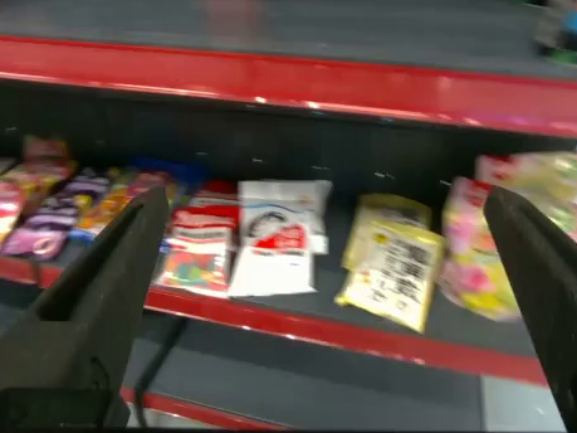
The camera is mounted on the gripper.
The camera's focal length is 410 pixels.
1. For pixel (89, 212) and pixel (233, 399), which is farther from the camera?
pixel (233, 399)
2. what is distance between pixel (327, 74) and pixel (233, 399)
84.0 centimeters
3. From the viewpoint of this shot, is pixel (201, 116) under 100 centimeters away? Reply YES or NO.
YES
4. camera to pixel (235, 171) distance pls
87.6 centimeters
5. Identify whichever of pixel (327, 74) and pixel (181, 337) lies farther from the camera.
pixel (181, 337)
